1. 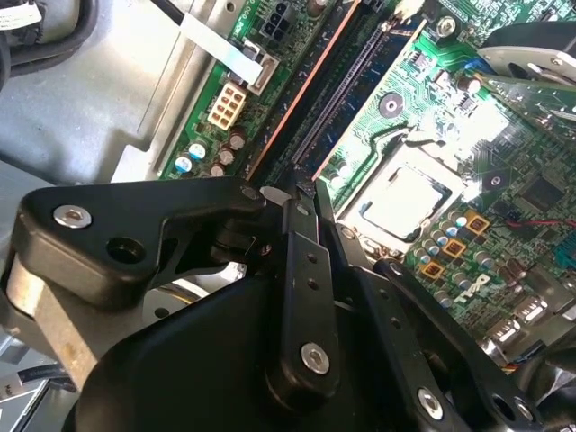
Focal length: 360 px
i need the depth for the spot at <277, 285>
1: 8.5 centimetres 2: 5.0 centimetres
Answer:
1
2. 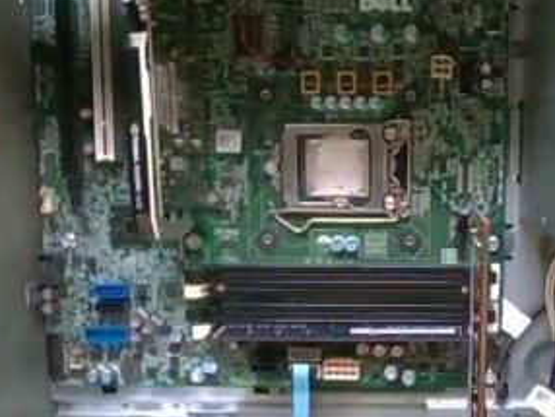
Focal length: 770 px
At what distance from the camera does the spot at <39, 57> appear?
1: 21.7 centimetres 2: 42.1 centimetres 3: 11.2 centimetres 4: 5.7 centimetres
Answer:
2
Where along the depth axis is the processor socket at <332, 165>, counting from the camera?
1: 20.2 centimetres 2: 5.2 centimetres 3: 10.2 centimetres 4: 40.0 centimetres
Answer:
4
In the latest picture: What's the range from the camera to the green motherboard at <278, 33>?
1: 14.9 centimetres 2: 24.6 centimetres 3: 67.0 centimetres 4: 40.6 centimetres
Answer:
4
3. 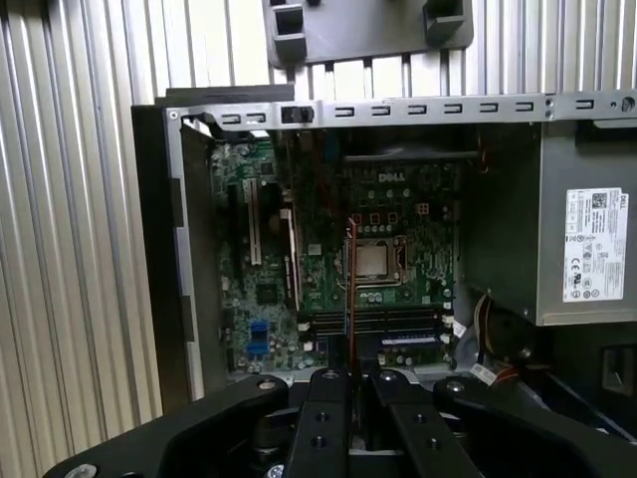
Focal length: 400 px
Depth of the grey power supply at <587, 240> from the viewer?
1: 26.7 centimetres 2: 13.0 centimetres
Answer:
1
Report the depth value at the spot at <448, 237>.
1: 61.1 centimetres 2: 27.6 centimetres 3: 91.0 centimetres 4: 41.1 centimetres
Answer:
4
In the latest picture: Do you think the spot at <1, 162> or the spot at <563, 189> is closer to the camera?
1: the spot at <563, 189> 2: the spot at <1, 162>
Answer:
1
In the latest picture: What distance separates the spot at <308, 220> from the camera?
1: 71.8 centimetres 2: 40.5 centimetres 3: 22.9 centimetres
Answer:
2
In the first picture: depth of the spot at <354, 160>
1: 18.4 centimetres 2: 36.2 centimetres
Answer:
1
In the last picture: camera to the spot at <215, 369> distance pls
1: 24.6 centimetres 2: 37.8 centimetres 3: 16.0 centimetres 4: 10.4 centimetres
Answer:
2
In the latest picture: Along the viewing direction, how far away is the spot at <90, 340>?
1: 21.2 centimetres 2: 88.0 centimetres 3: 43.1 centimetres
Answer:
3
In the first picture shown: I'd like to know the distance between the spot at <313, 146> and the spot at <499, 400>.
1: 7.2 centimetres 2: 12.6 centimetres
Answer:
2
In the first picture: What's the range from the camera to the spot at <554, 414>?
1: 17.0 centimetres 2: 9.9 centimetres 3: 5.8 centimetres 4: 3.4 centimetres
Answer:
1
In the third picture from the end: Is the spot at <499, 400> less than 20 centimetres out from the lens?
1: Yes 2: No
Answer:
1
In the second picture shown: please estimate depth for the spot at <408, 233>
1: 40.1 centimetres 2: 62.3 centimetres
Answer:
1
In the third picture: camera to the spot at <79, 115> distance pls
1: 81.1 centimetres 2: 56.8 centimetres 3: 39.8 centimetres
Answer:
3
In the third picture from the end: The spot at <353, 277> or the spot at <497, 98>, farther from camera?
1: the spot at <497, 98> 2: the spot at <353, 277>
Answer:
1
